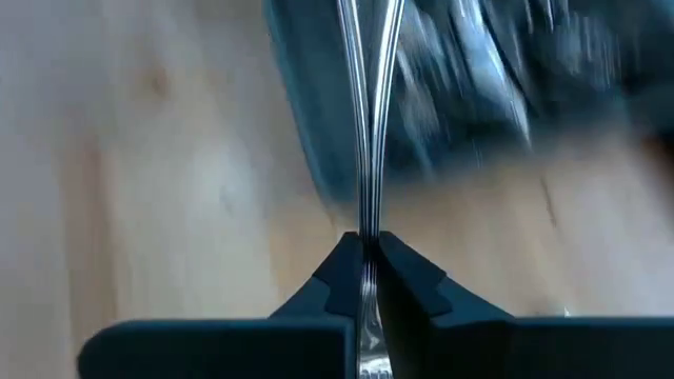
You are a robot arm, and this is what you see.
Q1. The surface at (494,53) closer than 5 inches to the lens?
A1. No.

Q2. The surface at (116,219) closer than 3.9 inches to the lens?
A2. No.

Q3. The surface at (253,74) closer than 19 inches to the lens?
A3. Yes.

Q4. The surface at (144,55) closer than 7 inches to the lens?
A4. No.

Q5. The surface at (381,305) closer than 1.8 inches to the lens?
A5. No.

Q6. The surface at (631,239) closer than 4.1 inches to the lens?
A6. No.

Q7. If I'm looking through this camera, how far away is the surface at (254,37)? Measure in inches. Digits only.
A7. 10.1

